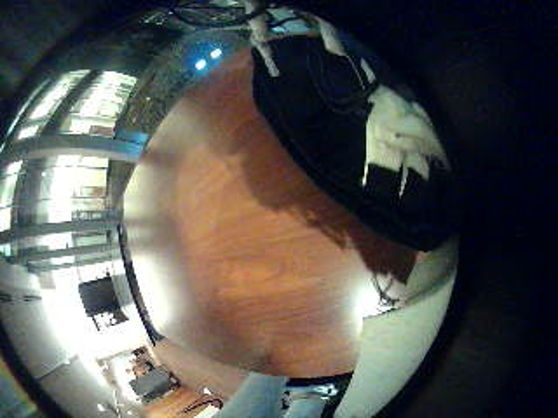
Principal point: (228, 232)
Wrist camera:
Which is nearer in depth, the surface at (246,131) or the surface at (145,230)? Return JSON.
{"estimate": "surface at (246,131)"}

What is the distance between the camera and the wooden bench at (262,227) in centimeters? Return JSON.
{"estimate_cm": 13.8}

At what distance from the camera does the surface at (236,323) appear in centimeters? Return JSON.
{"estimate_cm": 16.7}

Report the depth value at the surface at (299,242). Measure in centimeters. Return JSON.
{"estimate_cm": 11.7}

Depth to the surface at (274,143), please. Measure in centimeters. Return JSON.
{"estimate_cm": 12.0}

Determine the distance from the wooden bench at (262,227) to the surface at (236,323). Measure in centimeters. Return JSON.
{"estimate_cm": 14.5}

